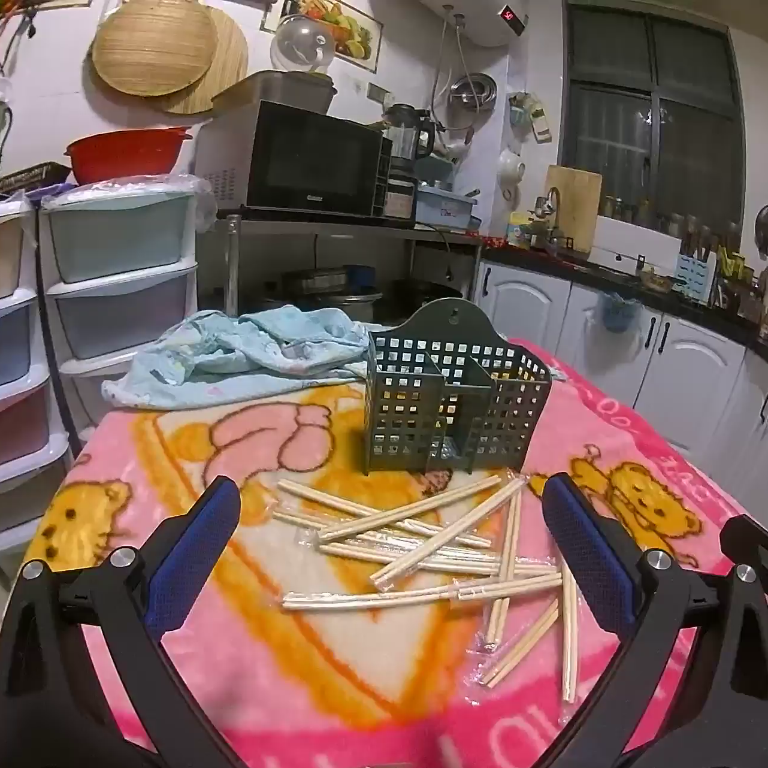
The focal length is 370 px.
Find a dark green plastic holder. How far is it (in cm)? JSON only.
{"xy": [455, 396], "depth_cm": 33.5}
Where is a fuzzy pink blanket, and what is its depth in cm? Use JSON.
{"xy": [278, 659], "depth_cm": 17.0}
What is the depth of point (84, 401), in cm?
59.2
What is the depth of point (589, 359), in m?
1.371
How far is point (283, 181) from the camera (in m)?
0.725
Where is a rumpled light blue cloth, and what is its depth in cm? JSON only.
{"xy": [242, 354], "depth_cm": 49.1}
